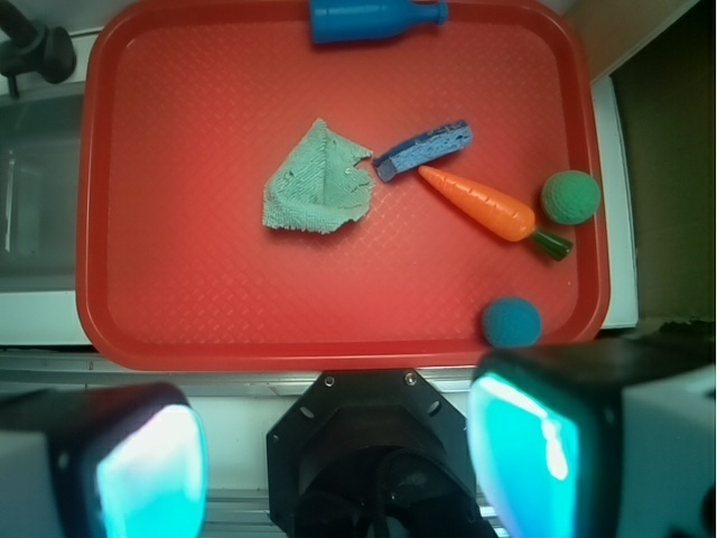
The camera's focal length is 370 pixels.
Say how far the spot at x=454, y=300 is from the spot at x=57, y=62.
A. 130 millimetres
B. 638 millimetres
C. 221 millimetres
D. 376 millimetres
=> D. 376 millimetres
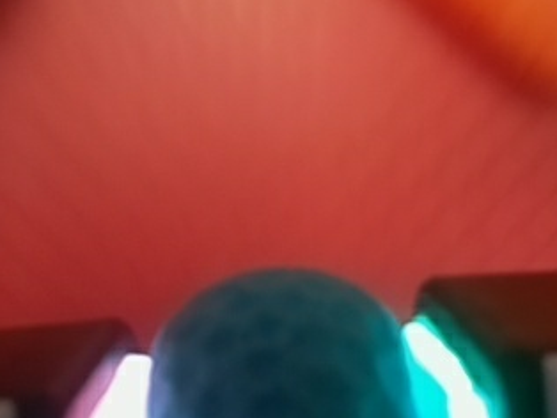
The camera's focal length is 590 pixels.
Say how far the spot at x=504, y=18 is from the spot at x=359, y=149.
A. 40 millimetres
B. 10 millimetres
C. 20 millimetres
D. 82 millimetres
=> A. 40 millimetres
